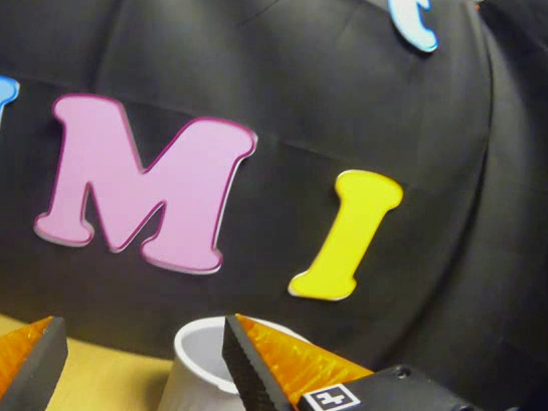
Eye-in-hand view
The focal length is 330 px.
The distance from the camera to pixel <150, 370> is 62.0 cm.
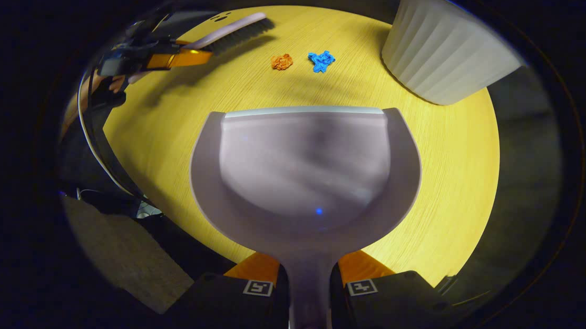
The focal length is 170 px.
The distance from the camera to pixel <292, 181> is 16.8 cm.
